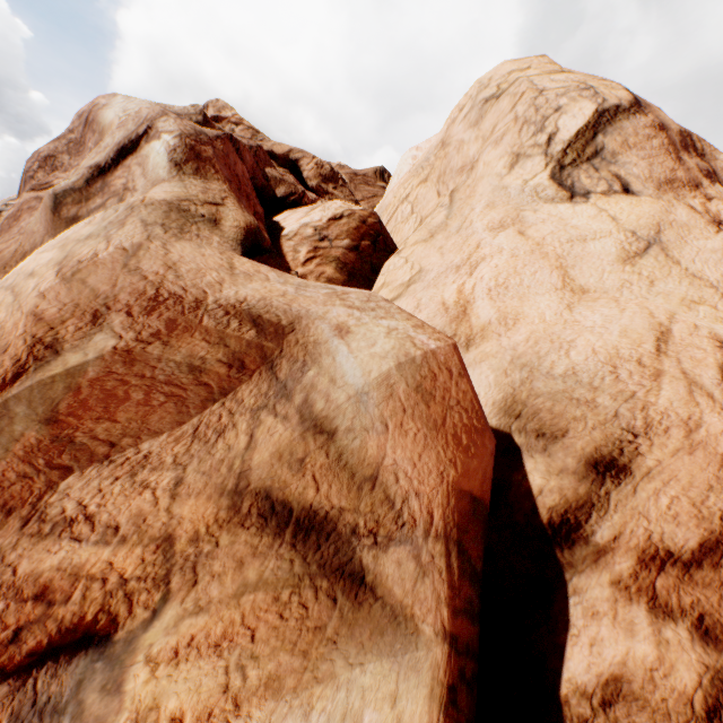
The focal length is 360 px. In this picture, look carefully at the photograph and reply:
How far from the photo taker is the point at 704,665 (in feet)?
10.2

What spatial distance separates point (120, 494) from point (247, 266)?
306 centimetres

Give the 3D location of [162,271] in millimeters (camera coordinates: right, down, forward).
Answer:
(-2402, -1082, 4355)

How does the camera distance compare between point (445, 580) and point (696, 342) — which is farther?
point (696, 342)

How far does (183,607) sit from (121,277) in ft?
11.7

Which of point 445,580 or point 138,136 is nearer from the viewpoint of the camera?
point 445,580

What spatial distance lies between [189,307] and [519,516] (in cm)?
441

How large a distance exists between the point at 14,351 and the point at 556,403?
6.19 metres

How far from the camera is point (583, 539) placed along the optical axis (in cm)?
365

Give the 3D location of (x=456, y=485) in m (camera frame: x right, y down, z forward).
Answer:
(0.89, 1.15, 3.37)

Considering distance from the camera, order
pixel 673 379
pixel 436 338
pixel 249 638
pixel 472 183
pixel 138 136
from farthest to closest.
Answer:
pixel 472 183, pixel 138 136, pixel 673 379, pixel 436 338, pixel 249 638

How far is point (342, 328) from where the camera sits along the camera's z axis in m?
3.93

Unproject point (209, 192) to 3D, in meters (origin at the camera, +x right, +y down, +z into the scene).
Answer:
(-2.71, -3.02, 6.46)

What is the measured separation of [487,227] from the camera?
7.00 meters

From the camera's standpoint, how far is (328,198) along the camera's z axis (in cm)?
3008

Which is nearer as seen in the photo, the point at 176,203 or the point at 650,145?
the point at 176,203

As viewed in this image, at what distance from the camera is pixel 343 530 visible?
3381 mm

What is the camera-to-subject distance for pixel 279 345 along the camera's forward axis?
4.14 m

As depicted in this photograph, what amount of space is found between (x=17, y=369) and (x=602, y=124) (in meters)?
11.1

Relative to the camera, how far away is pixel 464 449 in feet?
11.5

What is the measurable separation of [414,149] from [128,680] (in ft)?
60.6

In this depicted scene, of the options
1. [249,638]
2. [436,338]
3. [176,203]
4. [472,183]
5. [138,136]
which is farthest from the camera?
[472,183]

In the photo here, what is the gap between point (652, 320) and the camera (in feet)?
15.5
